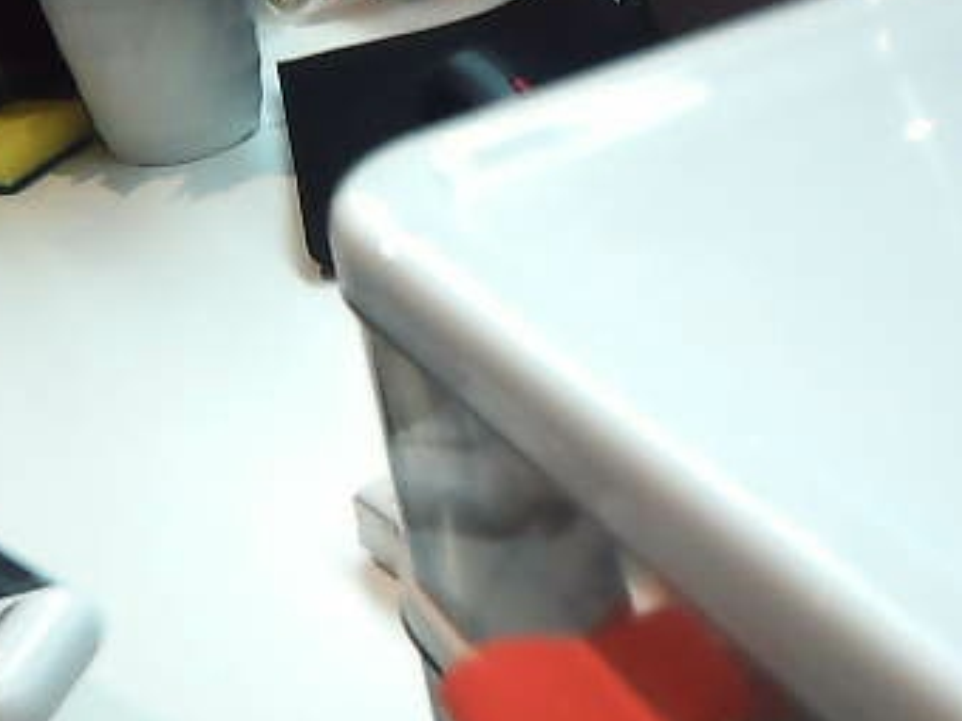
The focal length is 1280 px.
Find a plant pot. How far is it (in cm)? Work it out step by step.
Location: (159, 40)
Edge pixels: (72, 73), (255, 50)
Size in pixels = sqrt((255 - 72)**2 + (73 - 50)**2) = 184 px
True size ~ 12.9 cm
Distance = focal length * true size / size in pixels = 1280 * 12.9 / 184 = 89.7 cm
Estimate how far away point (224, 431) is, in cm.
61.1
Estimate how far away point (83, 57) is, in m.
0.893
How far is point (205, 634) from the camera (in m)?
0.491
